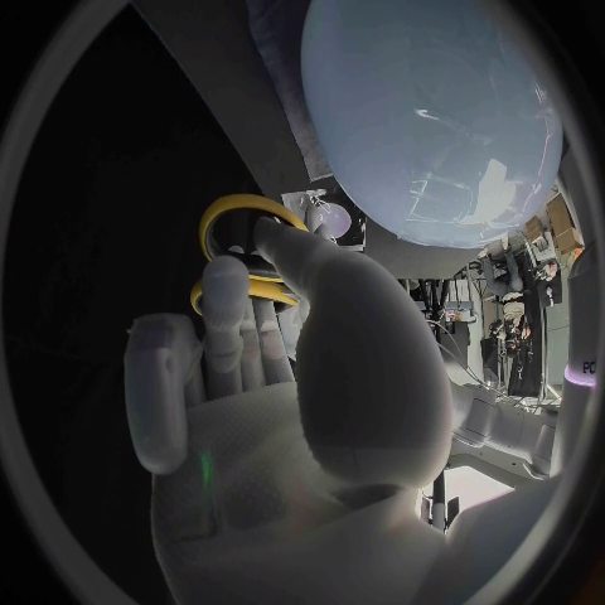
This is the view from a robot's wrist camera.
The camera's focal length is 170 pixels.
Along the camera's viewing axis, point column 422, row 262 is 44.8 cm out.
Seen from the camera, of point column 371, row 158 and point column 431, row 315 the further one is point column 431, row 315.
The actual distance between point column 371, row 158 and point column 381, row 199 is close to 1.9 cm.
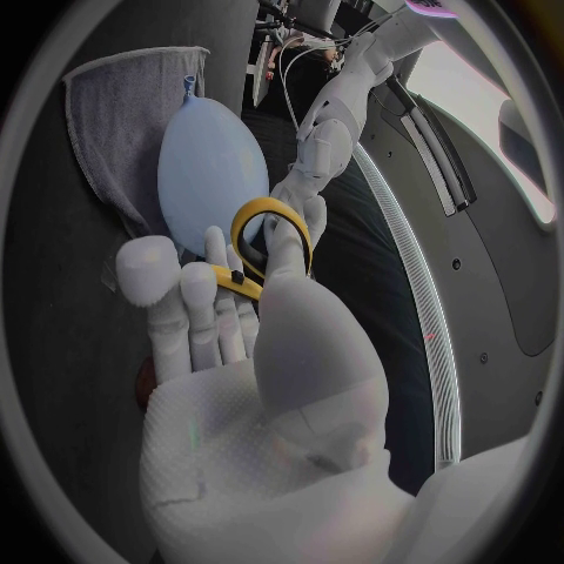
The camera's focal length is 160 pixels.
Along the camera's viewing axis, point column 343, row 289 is 96.1 cm out.
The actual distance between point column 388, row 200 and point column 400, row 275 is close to 74.9 cm.
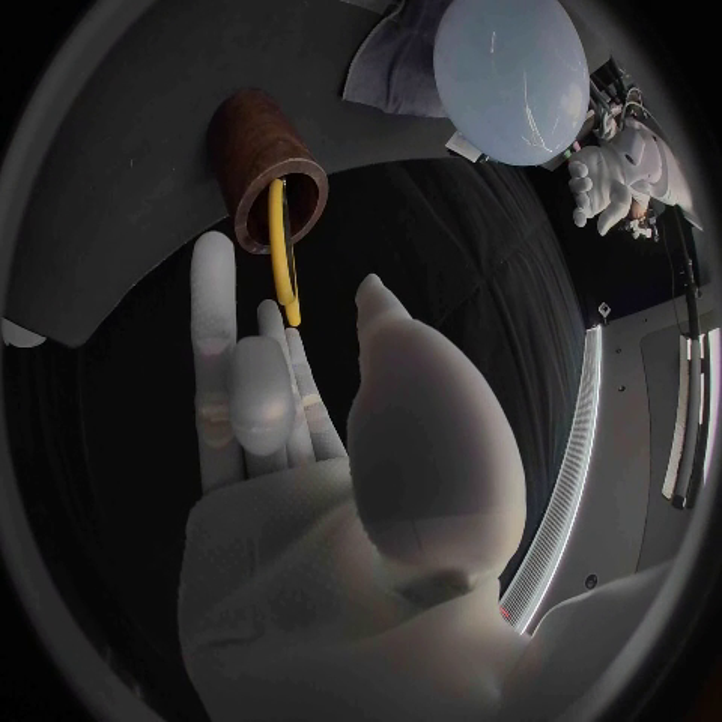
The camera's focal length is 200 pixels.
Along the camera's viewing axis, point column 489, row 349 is 77.7 cm out.
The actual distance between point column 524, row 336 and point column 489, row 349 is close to 36.4 cm.
